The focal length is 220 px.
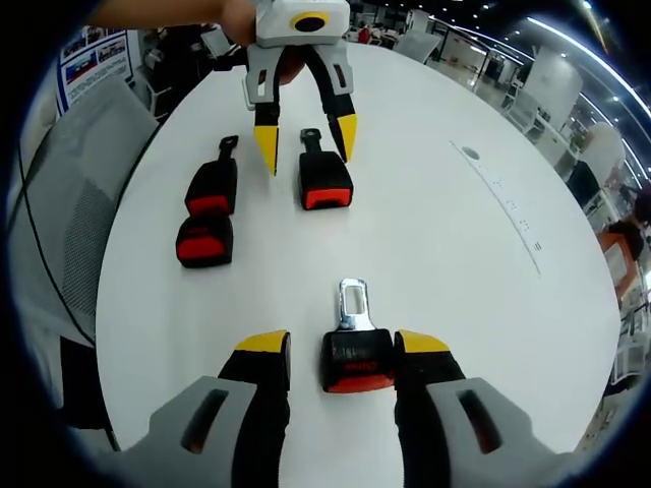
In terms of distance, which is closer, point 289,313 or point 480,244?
point 289,313

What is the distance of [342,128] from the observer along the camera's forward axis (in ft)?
0.627

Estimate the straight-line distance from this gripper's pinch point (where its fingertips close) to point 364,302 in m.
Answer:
0.055

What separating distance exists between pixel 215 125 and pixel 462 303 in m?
0.467

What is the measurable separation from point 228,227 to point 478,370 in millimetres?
276

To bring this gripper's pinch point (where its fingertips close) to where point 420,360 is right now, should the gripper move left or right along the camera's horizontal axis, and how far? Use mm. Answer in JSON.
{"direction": "right", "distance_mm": 33}

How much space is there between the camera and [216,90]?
421 millimetres

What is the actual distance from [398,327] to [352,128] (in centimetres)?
19.4

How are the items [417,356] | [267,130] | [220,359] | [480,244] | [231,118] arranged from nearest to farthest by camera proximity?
1. [417,356]
2. [220,359]
3. [267,130]
4. [480,244]
5. [231,118]

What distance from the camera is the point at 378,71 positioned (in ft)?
1.713

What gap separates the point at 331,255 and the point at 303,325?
7.0cm

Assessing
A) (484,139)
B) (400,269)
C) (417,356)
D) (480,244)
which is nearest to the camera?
(417,356)

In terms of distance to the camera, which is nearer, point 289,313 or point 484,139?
point 289,313

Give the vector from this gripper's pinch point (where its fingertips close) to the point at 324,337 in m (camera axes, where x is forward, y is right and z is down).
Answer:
(0.016, -0.009, 0.003)

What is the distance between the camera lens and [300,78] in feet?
1.496

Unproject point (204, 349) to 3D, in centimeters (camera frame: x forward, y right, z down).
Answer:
(14.0, -10.4, 8.6)

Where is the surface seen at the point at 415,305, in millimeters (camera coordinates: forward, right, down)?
(182, 77, 56)

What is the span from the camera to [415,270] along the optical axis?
0.662ft

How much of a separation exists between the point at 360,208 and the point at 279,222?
9.0 centimetres

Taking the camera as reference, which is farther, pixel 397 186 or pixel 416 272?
pixel 397 186

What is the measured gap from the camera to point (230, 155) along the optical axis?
26.2 cm

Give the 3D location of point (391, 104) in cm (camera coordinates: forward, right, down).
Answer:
(39.3, 13.2, -31.1)

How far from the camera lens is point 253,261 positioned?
0.619 ft

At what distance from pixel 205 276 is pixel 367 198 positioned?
19.2 cm

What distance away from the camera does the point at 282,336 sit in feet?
0.330

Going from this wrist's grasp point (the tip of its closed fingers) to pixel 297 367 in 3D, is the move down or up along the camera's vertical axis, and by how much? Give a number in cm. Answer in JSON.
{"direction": "down", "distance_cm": 3.3}

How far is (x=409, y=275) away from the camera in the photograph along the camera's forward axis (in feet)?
0.651
